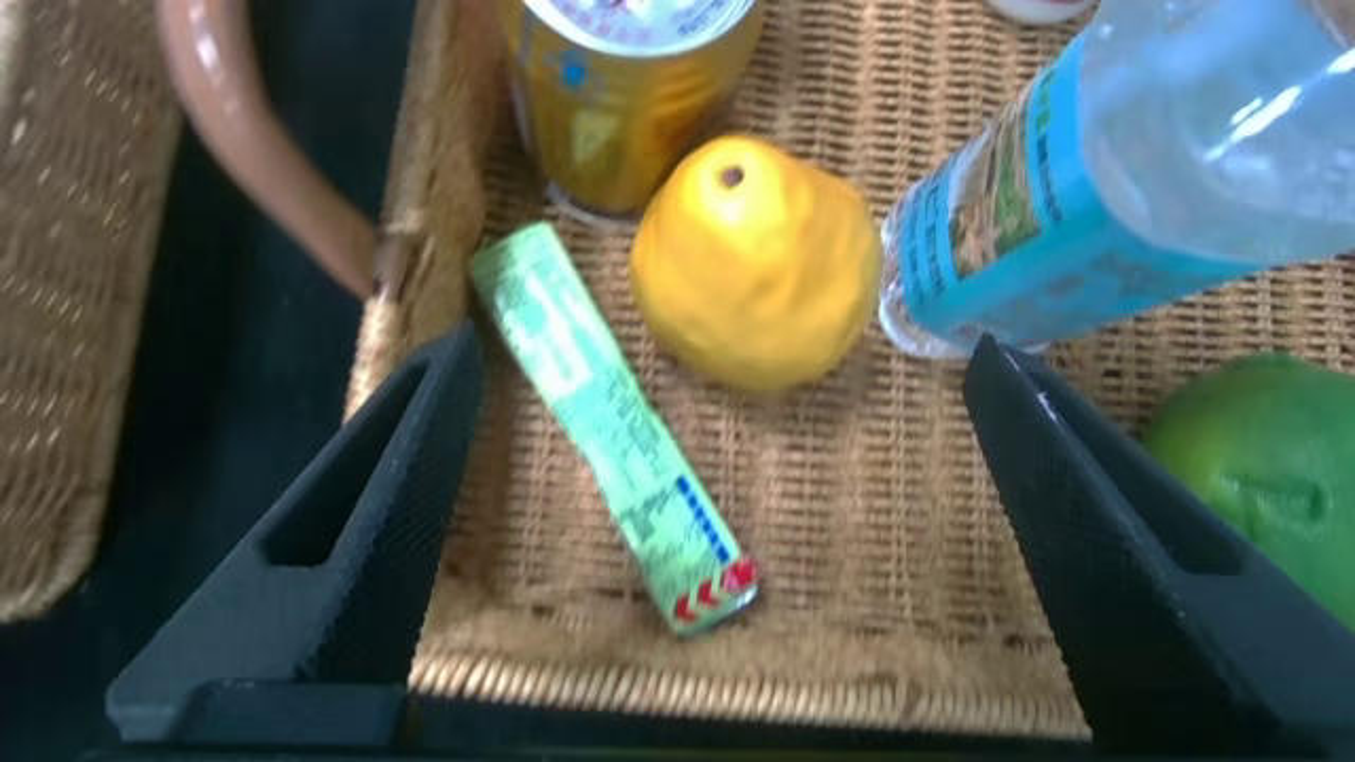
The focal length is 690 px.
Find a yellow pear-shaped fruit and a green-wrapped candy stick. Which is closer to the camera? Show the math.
Yellow pear-shaped fruit: at (756, 261), depth: about 16.6 cm
Green-wrapped candy stick: at (606, 430), depth: about 19.9 cm
Depths: 16.6 < 19.9
Answer: yellow pear-shaped fruit
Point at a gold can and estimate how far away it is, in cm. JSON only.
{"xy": [629, 87], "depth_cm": 15.6}
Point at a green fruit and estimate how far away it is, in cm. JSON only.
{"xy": [1260, 477], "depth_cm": 18.4}
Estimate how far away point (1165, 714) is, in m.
0.077
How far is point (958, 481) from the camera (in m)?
0.231
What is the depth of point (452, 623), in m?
0.176
